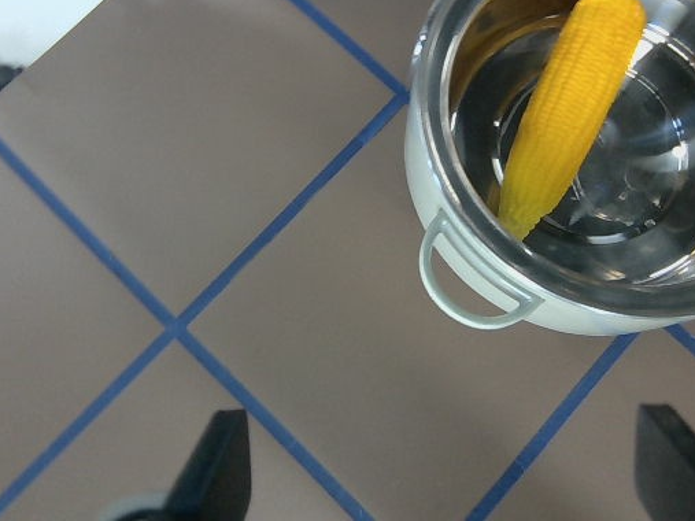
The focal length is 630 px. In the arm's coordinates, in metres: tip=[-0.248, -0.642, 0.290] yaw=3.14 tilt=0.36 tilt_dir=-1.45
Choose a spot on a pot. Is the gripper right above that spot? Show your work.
Pot: pixel (690, 211)
Spot straight below the gripper: (426, 378)
Error right in the image ≈ 0.173 m
Error up in the image ≈ 0.104 m
Image right, in the arm's axes = (cos(yaw), sin(yaw)) = (cos(3.14), sin(3.14)) = (-1.000, 0.002)
Image up, in the arm's axes = (-sin(yaw), cos(yaw)) = (-0.002, -1.000)
Move = error right · image right + error up · image up = 0.173 · (-1.000, 0.002) + 0.104 · (-0.002, -1.000) = (-0.173, -0.104) m
Target = tip + move = (-0.248, -0.642) + (-0.173, -0.104) = (-0.421, -0.746) m
Distance to move = √((-0.173)² + (-0.104)²) = 0.202 m
Lined up (within 0.02 m)? 0.202 ≥ 0.02, so no
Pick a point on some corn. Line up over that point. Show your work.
Corn: pixel (580, 81)
Spot straight below the gripper: (426, 378)
Error right in the image ≈ 0.096 m
Error up in the image ≈ 0.175 m
Image right, in the arm's axes = (cos(yaw), sin(yaw)) = (cos(3.14), sin(3.14)) = (-1.000, 0.002)
Image up, in the arm's axes = (-sin(yaw), cos(yaw)) = (-0.002, -1.000)
Move = error right · image right + error up · image up = 0.096 · (-1.000, 0.002) + 0.175 · (-0.002, -1.000) = (-0.096, -0.175) m
Target = tip + move = (-0.248, -0.642) + (-0.096, -0.175) = (-0.344, -0.817) m
Distance to move = √((-0.096)² + (-0.175)²) = 0.200 m
Lined up to begin with (within 0.02 m)? 0.200 ≥ 0.02, so no
